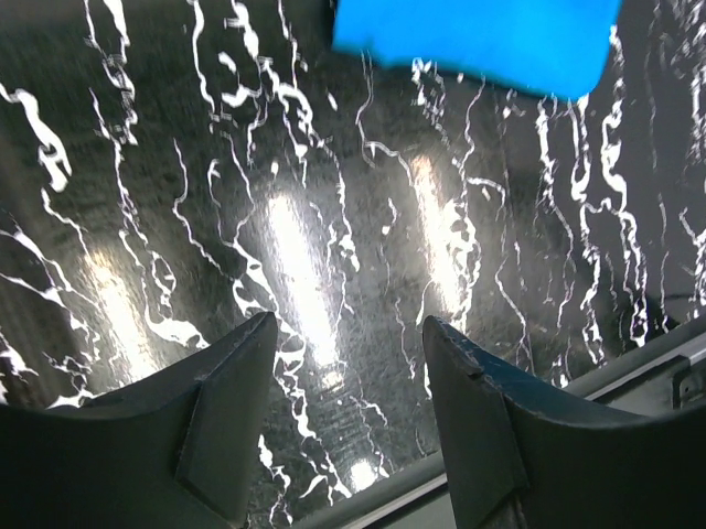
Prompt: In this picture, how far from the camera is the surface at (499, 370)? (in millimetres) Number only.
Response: 94

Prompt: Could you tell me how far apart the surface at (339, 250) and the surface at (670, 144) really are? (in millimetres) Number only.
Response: 346

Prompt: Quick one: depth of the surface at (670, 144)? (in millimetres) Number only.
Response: 407

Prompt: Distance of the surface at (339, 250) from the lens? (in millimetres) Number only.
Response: 304

